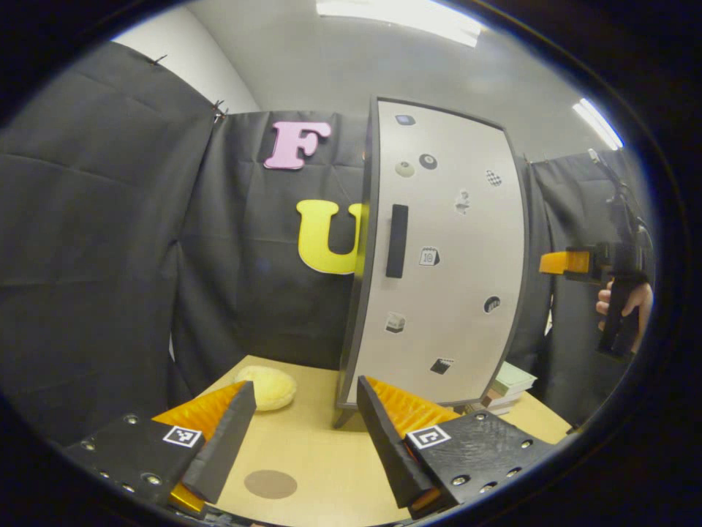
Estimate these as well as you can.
Camera-to-point (182, 258) range? Answer: 80.9 cm
Work out how far point (284, 442) is from the camera's viewpoint. Answer: 39.2 cm
How far is point (391, 296) from me, looking through this camera? Answer: 44.1 cm
